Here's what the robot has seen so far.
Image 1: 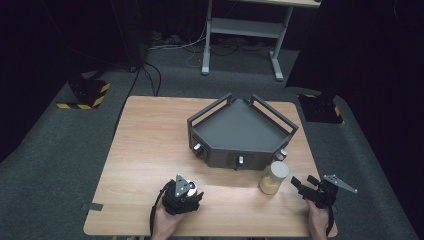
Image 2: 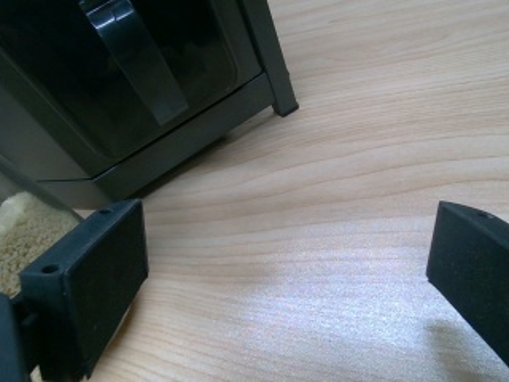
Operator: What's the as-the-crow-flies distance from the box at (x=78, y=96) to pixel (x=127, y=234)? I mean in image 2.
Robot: Around 12.4 centimetres
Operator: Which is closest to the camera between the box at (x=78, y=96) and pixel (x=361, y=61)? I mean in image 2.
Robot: The box at (x=78, y=96)
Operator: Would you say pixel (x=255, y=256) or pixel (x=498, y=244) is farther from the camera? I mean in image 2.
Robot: Pixel (x=255, y=256)
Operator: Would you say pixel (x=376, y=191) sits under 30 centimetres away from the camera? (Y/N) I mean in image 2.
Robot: Y
